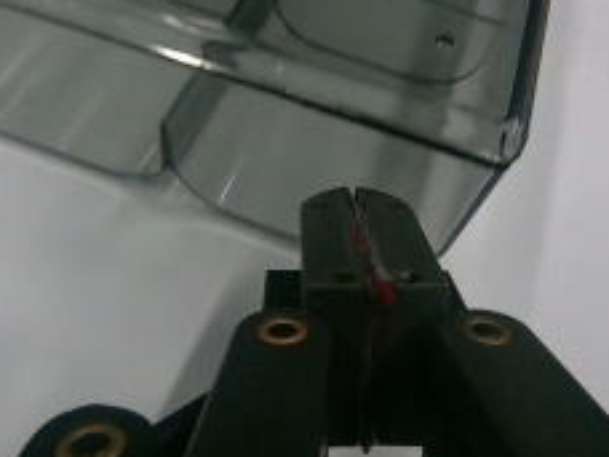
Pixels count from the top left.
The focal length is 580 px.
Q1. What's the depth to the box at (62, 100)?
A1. 116 mm

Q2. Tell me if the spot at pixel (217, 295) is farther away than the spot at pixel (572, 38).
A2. No

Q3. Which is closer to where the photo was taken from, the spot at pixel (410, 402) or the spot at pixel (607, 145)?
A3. The spot at pixel (410, 402)

